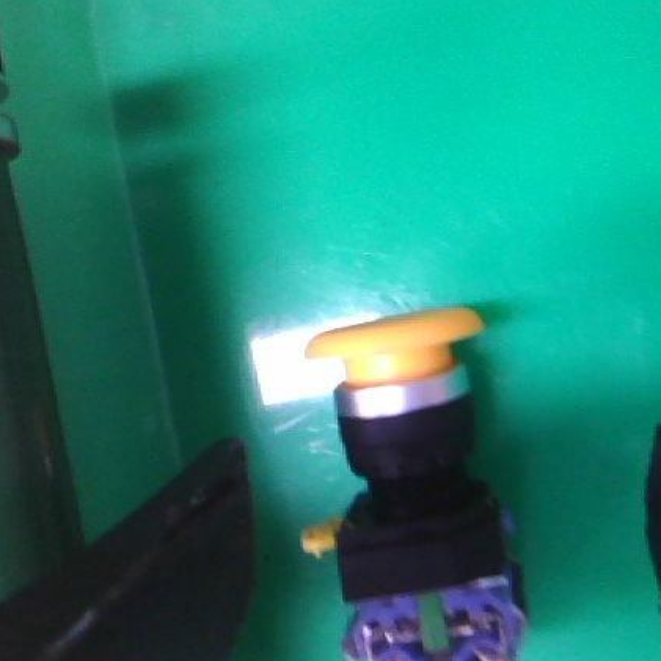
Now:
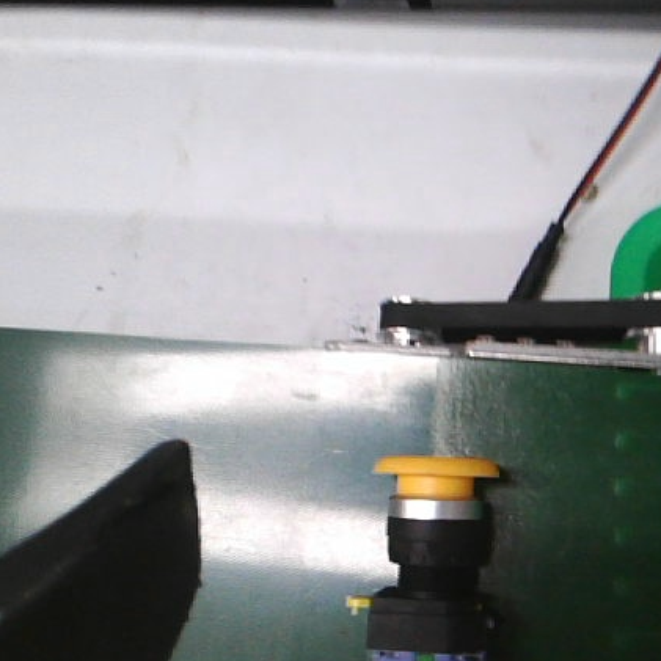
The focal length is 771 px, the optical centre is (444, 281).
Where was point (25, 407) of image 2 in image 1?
out of view
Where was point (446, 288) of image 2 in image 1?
out of view
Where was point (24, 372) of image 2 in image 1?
out of view
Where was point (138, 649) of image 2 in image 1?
on the gripper
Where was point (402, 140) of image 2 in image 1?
out of view
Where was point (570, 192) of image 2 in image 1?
out of view
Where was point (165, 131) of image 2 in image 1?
out of view
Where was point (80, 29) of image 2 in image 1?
out of view
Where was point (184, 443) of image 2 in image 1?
on the gripper
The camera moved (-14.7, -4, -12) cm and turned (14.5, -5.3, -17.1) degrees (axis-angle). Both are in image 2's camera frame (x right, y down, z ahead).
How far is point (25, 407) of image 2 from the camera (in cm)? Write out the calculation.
Match in image 1: out of view, so can't triangulate
Depth ≈ 26.8 cm
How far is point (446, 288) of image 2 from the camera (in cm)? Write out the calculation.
Match in image 1: out of view, so can't triangulate
Depth ≈ 34.1 cm
